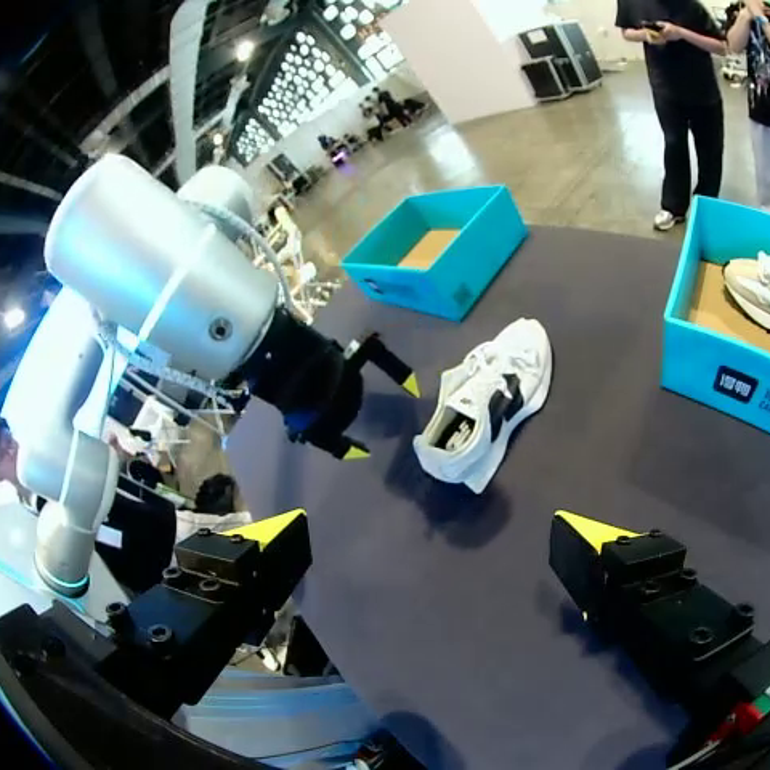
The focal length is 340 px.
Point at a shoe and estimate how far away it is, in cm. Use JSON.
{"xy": [499, 385], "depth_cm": 44.6}
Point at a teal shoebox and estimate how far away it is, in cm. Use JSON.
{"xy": [414, 255], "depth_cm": 91.4}
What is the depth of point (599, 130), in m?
2.435
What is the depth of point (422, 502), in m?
0.506
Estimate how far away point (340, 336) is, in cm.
90.0
